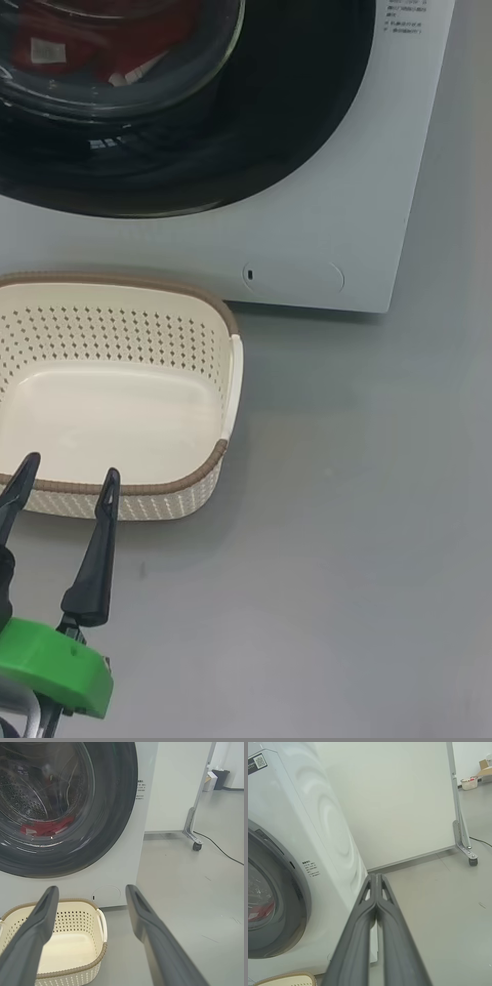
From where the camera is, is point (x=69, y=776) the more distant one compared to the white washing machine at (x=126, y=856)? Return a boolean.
false
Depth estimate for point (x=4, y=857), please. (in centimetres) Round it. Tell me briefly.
I'd say 36 centimetres.
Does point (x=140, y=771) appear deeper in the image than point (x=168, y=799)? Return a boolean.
false
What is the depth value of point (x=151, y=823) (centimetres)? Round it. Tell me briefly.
Approximately 112 centimetres.
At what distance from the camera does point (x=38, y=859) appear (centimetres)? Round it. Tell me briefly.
The depth is 39 centimetres.
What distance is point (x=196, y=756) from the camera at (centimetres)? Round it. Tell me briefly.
The depth is 96 centimetres.
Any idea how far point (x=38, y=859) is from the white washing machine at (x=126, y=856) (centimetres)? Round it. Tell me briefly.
I get 25 centimetres.
